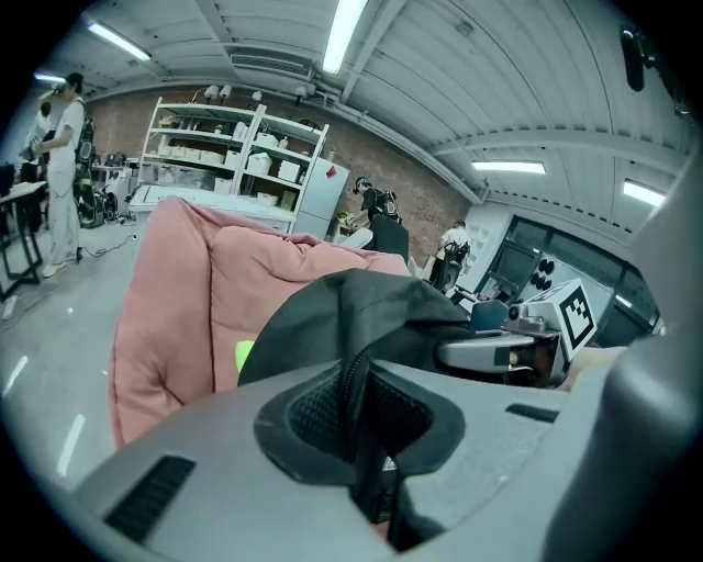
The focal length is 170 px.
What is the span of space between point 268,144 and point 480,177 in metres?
4.327

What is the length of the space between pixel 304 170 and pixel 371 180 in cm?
141.6

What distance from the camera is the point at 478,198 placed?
3.351 metres

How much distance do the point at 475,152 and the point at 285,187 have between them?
355.7cm

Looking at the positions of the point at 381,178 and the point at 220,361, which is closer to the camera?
the point at 220,361

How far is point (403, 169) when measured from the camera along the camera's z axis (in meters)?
3.136

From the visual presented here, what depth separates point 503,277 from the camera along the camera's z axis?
3.278 metres

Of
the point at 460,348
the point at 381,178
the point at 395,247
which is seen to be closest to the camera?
the point at 460,348

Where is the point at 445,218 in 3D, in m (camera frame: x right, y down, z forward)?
(2.442, -1.642, 3.904)

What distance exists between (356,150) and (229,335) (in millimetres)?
3669

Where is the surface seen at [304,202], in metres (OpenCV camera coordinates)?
(-0.760, -1.250, 2.438)

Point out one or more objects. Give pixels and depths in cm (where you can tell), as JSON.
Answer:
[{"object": "pink backrest", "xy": [198, 295], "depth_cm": 23.9}, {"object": "backpack", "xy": [352, 324]}, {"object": "person", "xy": [60, 175]}]

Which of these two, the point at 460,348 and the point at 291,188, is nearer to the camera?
the point at 460,348

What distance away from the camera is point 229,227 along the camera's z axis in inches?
11.32

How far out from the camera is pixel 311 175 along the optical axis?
7.410 feet

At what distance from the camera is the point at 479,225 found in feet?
11.254

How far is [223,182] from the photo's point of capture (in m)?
1.911

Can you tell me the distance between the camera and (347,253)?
0.445 m
